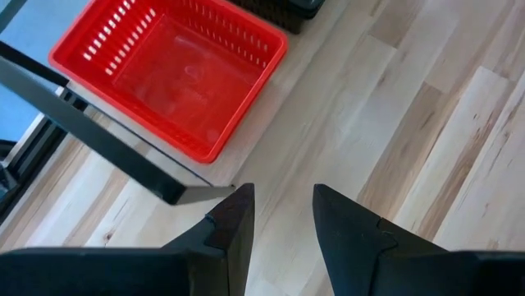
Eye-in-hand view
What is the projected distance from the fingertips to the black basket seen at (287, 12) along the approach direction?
18.8 cm

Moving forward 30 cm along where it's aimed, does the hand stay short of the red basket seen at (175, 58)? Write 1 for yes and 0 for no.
0

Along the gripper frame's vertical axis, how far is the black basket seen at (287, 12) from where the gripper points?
9.3 cm up

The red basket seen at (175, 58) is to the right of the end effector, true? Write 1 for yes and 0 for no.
0

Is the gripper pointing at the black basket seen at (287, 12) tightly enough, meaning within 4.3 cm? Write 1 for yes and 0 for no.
0

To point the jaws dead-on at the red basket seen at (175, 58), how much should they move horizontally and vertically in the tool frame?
9.9 cm left, 5.1 cm up

